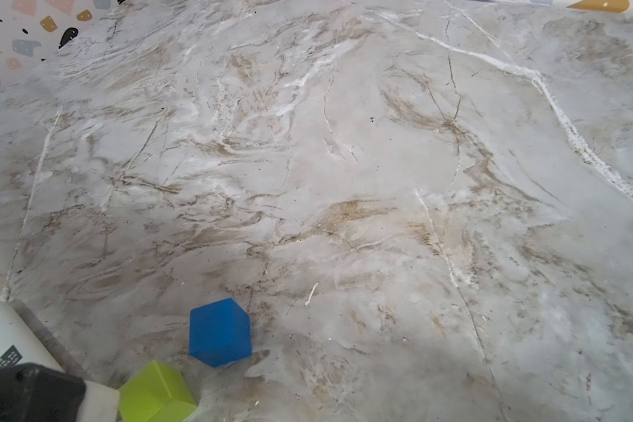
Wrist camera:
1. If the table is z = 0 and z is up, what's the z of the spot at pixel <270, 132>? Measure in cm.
0.0 cm
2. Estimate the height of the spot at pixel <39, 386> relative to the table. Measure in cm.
12.2 cm
